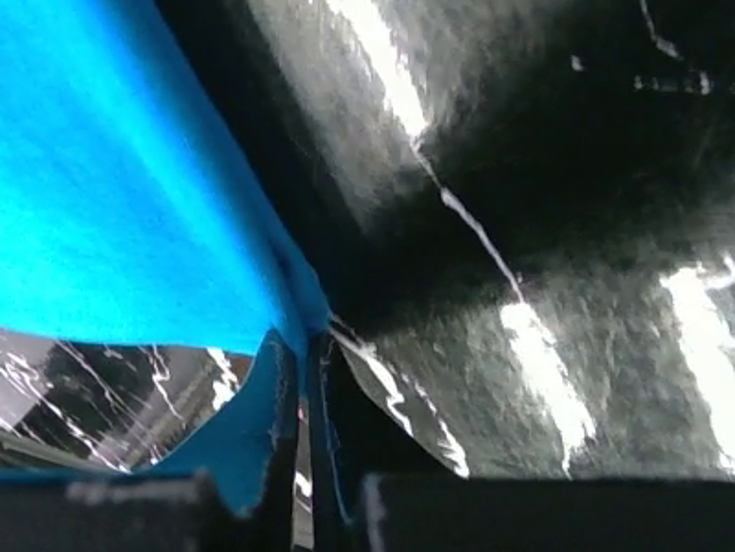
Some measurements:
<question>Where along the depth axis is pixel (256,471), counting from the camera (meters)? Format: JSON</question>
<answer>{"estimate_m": 0.078}</answer>
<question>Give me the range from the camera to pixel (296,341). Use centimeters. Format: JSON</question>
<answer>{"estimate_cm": 13.8}</answer>
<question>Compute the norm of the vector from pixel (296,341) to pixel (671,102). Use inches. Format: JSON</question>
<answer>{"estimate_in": 3.2}</answer>
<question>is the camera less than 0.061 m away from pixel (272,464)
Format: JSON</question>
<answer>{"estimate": false}</answer>
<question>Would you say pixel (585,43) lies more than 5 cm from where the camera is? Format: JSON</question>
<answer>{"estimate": true}</answer>
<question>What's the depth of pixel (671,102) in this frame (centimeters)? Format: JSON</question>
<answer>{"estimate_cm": 8.0}</answer>
